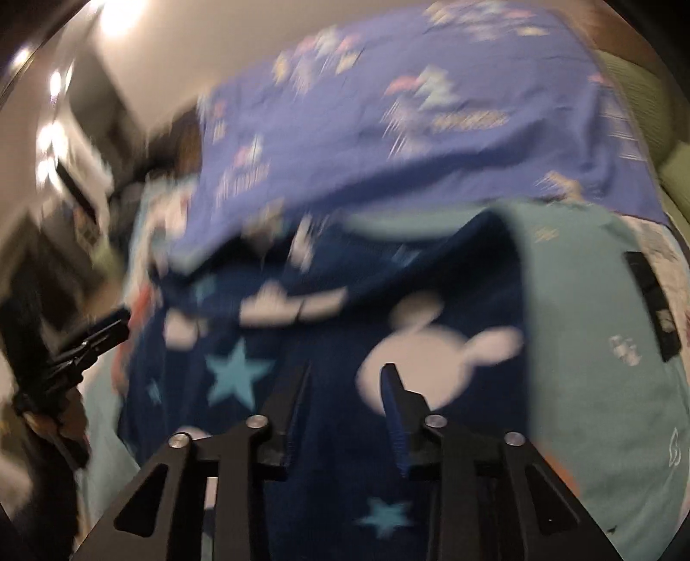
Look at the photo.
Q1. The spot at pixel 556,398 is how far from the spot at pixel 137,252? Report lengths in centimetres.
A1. 127.3

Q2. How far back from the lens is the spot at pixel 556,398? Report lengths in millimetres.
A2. 145

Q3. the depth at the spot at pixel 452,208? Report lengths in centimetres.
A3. 40.7

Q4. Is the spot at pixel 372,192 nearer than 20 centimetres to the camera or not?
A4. no

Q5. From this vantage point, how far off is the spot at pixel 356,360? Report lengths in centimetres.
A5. 17.4

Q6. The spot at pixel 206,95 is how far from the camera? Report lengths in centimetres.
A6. 76.6

